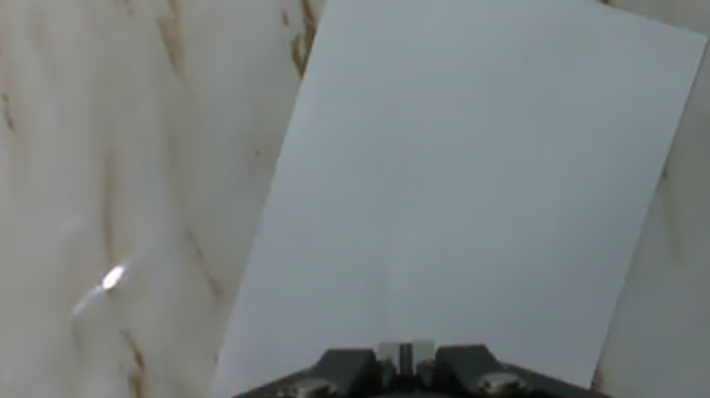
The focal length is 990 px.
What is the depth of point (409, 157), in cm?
56.5
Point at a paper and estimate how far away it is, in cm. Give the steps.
Location: (493, 97)
Opposite edges: (280, 161), (626, 269)
Span in the image = √((626 - 280)² + (269 - 161)²) = 362 px
Actual span ≈ 20.6 cm
Depth = focal length × actual span / span in the image = 990 × 20.6 / 362 = 56.3 cm
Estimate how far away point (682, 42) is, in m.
0.55
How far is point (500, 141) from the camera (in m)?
0.56
